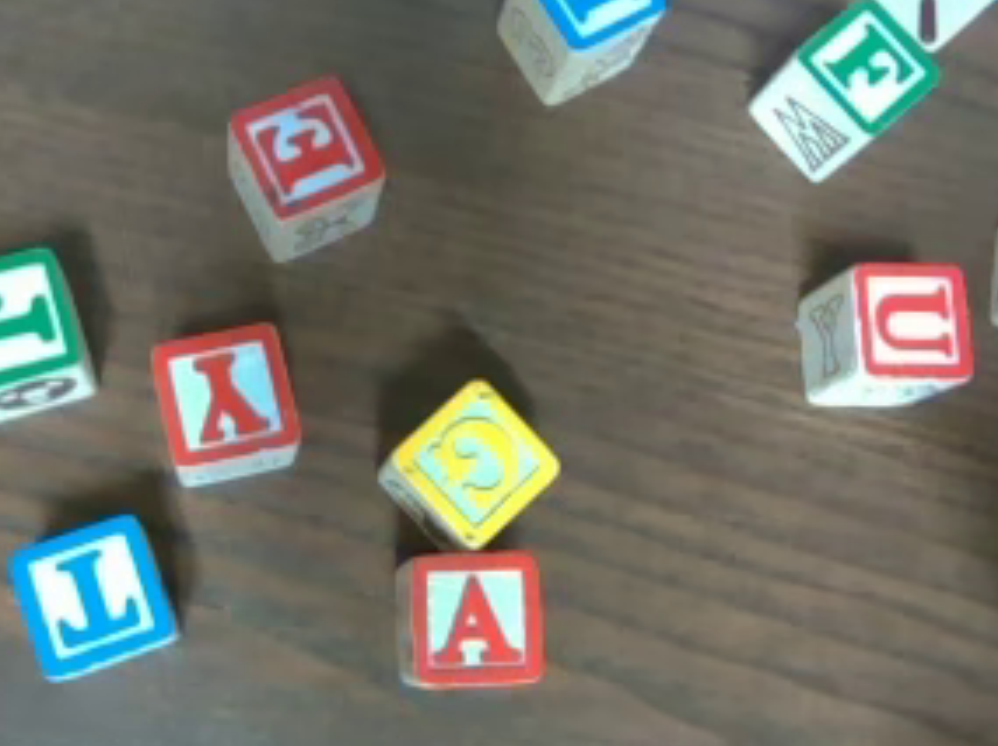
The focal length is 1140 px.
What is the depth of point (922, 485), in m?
0.310
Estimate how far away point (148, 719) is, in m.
0.281
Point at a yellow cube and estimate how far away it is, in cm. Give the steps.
Location: (470, 467)
Edges: (420, 520), (521, 418)
Span in pixels = √((521 - 420)² + (520 - 418)²) = 144 px
Actual span ≈ 3.4 cm
Depth = focal length × actual span / span in pixels = 1140 × 3.4 / 144 = 26.9 cm
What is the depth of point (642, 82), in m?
0.321
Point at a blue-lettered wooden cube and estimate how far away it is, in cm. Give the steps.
Location: (89, 583)
Edges: (72, 535), (115, 664)
Span in pixels = √((115 - 72)² + (664 - 535)²) = 136 px
Actual span ≈ 3.1 cm
Depth = focal length × actual span / span in pixels = 1140 × 3.1 / 136 = 26.0 cm
